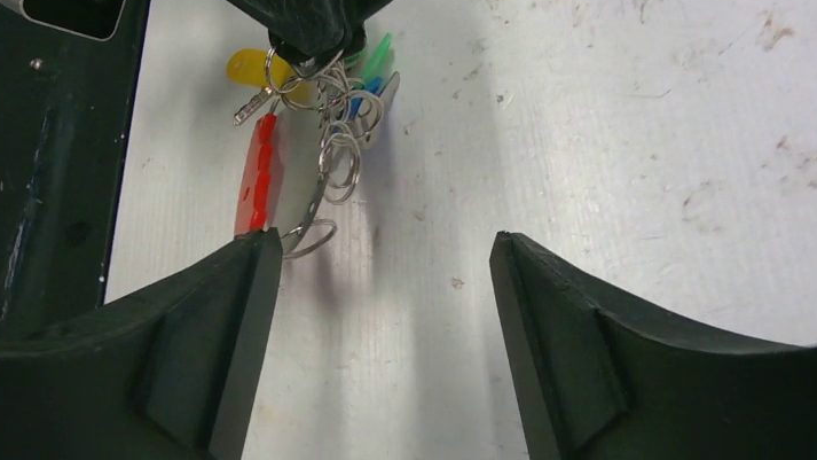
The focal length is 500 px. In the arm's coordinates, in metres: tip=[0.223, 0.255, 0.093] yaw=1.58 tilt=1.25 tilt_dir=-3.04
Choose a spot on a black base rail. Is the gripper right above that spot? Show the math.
Black base rail: at (16, 196)
Spot straight below the gripper: (433, 289)
Offset right in the picture ≈ -0.260 m
Offset up in the picture ≈ 0.064 m
Picture right, in the arm's axes = (cos(yaw), sin(yaw)) = (cos(1.58), sin(1.58)) = (-0.009, 1.000)
Picture up, in the arm's axes = (-sin(yaw), cos(yaw)) = (-1.000, -0.009)
Move = offset right · picture right + offset up · picture up = -0.260 · (-0.009, 1.000) + 0.064 · (-1.000, -0.009) = (-0.062, -0.261) m
Target = tip + move = (0.223, 0.255) + (-0.062, -0.261) = (0.161, -0.006) m
Length of the move = √((-0.062)² + (-0.261)²) = 0.268 m
Lined up (within 0.02 m)? 0.268 ≥ 0.02, so no
